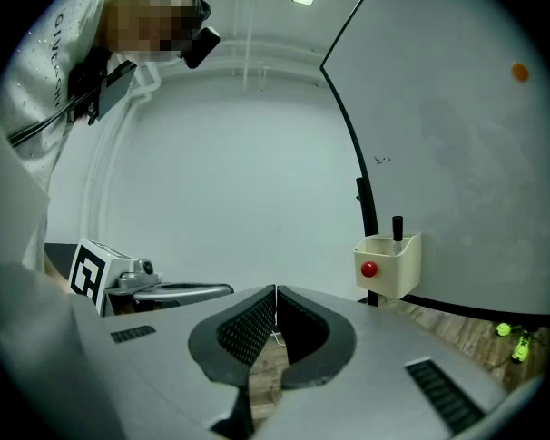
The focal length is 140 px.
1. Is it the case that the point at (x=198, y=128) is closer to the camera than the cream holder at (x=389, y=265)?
Nope.
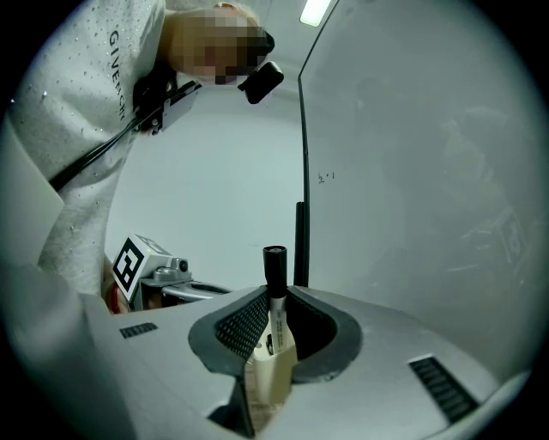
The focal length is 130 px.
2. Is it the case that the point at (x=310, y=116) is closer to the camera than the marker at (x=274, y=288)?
Nope.
